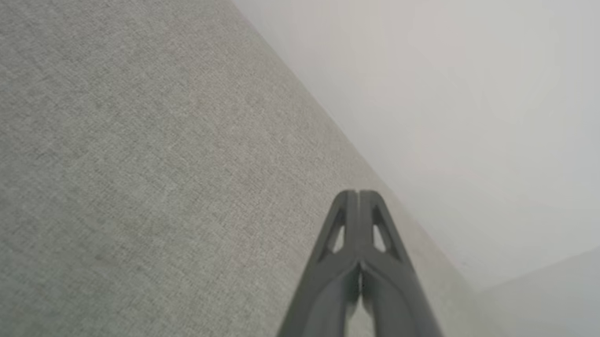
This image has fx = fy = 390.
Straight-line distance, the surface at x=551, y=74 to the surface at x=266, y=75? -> ~442mm
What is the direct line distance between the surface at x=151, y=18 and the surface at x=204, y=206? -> About 147mm, straight-line.
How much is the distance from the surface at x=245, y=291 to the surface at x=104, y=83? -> ~136mm
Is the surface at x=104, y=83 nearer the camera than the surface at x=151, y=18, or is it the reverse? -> The surface at x=104, y=83 is closer.
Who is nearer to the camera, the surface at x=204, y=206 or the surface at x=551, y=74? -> The surface at x=204, y=206 is in front.
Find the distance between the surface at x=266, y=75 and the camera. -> About 367mm.
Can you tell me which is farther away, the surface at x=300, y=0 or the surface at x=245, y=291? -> The surface at x=300, y=0 is more distant.
